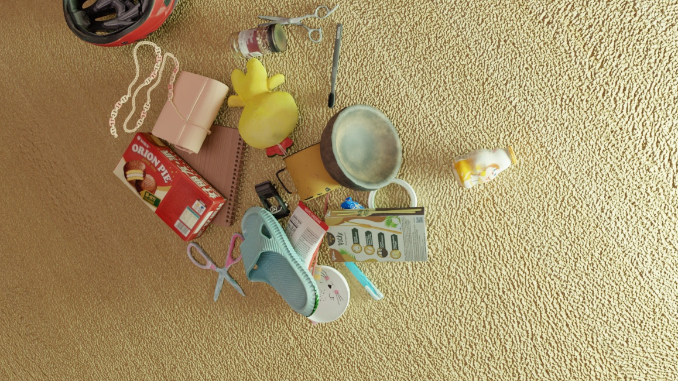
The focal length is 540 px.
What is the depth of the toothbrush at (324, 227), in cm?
106.6
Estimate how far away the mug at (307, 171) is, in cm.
104.6
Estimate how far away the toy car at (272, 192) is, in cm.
109.8
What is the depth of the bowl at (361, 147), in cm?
99.9
